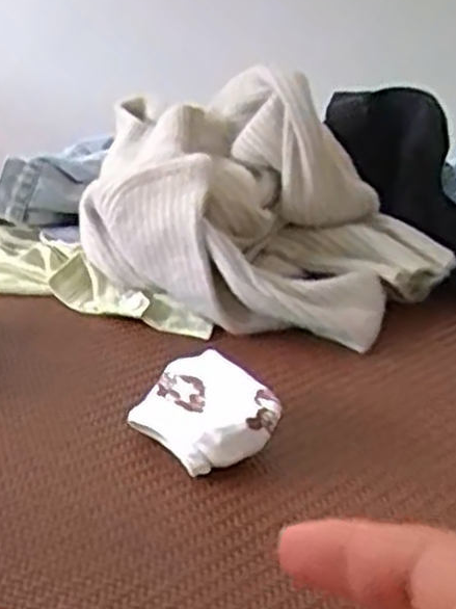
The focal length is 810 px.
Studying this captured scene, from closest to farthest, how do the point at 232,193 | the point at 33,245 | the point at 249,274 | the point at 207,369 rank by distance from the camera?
1. the point at 207,369
2. the point at 249,274
3. the point at 232,193
4. the point at 33,245

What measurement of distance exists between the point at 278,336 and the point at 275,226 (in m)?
0.12

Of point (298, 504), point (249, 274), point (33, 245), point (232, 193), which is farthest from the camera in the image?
point (33, 245)

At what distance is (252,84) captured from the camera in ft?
2.57

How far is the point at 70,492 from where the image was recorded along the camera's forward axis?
485 millimetres

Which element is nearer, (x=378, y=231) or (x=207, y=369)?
(x=207, y=369)

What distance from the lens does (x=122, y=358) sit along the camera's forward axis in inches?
26.33

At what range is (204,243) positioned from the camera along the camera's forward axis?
674 mm

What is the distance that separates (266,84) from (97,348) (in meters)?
0.29

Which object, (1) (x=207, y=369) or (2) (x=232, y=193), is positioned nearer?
(1) (x=207, y=369)

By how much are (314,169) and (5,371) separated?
13.03 inches

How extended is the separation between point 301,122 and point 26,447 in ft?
1.27

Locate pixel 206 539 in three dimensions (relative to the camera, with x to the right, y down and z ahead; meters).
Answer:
(-0.012, 0.136, 0.457)

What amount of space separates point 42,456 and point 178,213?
0.832ft

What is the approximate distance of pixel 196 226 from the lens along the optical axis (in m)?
0.68

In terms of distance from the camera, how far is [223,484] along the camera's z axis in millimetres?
500

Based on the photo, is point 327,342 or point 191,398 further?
point 327,342

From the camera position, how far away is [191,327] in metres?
0.70

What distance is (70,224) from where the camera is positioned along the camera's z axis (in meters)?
0.82

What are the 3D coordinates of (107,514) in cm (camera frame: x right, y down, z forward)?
(-7.2, 12.6, 47.0)

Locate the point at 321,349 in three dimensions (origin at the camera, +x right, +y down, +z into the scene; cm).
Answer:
(7.9, 3.9, 69.7)

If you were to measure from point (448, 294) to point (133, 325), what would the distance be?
30.7 cm

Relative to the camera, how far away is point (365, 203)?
30.70 inches
